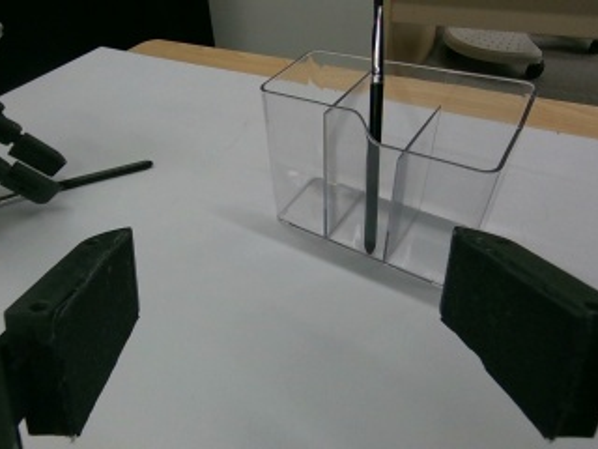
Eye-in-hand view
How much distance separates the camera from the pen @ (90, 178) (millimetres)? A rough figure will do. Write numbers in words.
Three hundred fifty-seven millimetres
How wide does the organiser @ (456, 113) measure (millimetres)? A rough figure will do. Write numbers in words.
One hundred twenty-four millimetres
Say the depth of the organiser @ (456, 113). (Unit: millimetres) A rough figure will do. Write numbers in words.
Two hundred twenty-five millimetres
